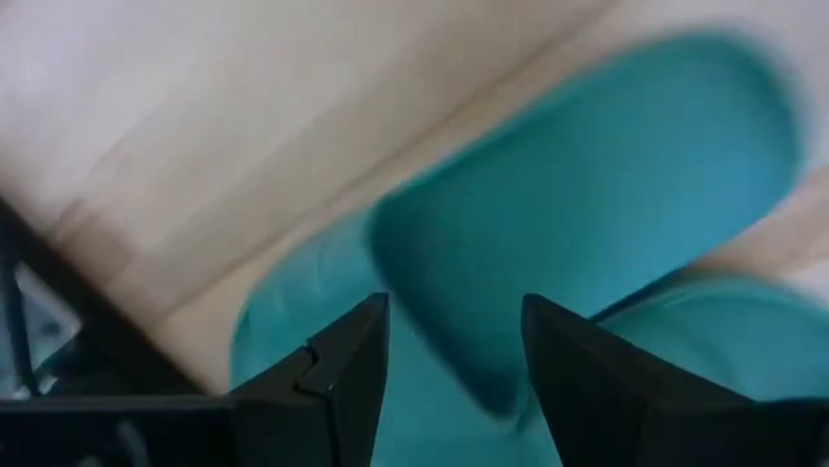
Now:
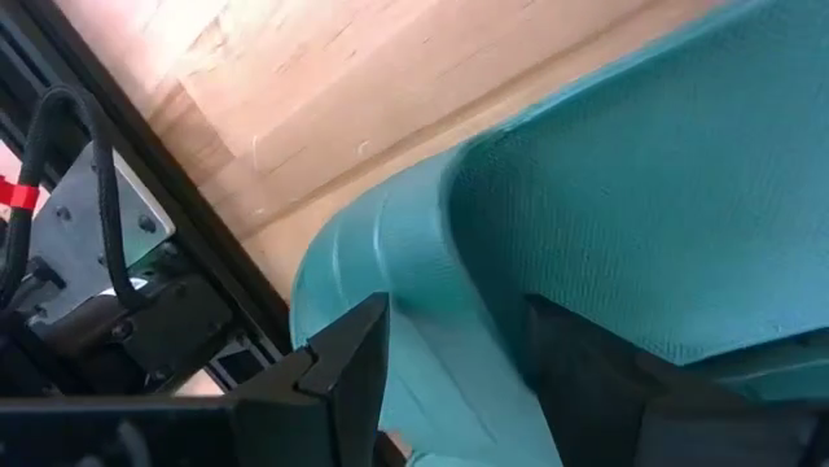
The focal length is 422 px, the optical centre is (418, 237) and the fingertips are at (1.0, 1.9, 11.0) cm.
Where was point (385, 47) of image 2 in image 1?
[276, 151]
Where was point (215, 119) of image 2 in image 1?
[117, 225]
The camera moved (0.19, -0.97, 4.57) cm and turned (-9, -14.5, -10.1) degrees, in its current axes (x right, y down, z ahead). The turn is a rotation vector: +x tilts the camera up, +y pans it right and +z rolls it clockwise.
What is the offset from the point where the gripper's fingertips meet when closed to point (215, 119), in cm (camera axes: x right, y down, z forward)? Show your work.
Same point in image 1: (117, 225)
Lens distortion: small
With the camera's turn undone = (117, 225) rotated by (9, 14.5, 10.1) degrees = (262, 125)
Shift in x = 262 - 215 = 47 px
Pixels from centre = 262 - 418 = -156 px
Depth = (focal length · move right - pixels from centre · move ahead) / shift = (422 · 0.19 - (-156) · 4.57) / 47 = (80.18 - (-712.92)) / 47 = 793.1 / 47 = 16.9 cm
Right of the camera = (x - centre x) · depth / focal length = (215 - 418) · 16.9 / 422 = -8.1 cm
Down from the camera = (y - centre y) · depth / focal length = (119 - 237) · 16.9 / 422 = -4.7 cm
Offset = (right, down, depth) - fingertips = (-8.1, -4.7, 16.9) - (1.0, 1.9, 11.0) = (-9.1, -6.6, 5.9) cm
Between the fingers? no
